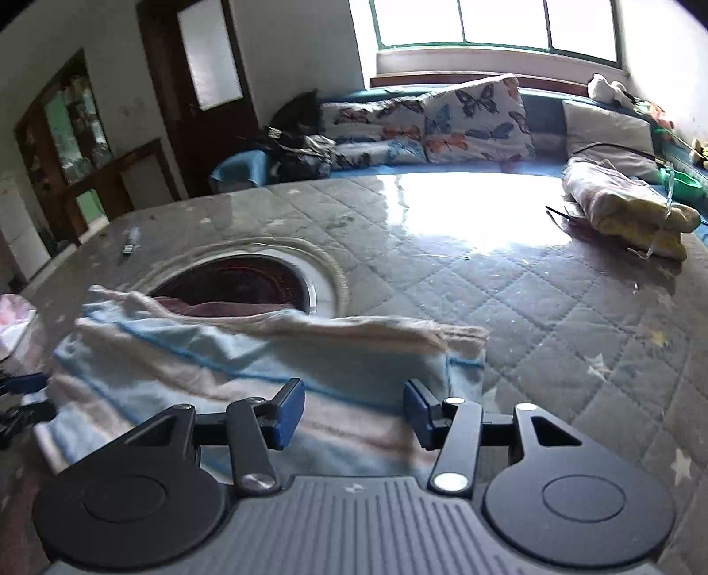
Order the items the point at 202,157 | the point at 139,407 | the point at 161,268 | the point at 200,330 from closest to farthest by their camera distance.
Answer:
the point at 139,407 → the point at 200,330 → the point at 161,268 → the point at 202,157

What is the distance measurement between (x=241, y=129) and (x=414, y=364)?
252.8 cm

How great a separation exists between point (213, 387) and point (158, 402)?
0.153ft

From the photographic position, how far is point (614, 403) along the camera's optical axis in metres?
0.15

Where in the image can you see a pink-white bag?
(13,317)

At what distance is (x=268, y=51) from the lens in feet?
5.24

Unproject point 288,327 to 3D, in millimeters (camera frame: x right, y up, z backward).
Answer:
(-46, -15, -228)

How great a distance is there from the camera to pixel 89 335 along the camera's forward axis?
24.3cm

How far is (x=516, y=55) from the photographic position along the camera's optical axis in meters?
1.67

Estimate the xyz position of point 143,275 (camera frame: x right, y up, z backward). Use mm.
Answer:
(-285, 42, -379)

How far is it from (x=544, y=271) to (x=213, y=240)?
39.5cm

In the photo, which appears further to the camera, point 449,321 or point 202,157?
point 202,157

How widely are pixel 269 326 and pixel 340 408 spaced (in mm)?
92

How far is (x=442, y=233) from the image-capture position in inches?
12.74

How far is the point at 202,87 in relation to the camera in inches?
82.37

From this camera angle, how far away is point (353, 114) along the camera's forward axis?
1604mm

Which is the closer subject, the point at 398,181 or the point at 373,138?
the point at 398,181

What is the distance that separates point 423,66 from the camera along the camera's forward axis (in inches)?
76.44
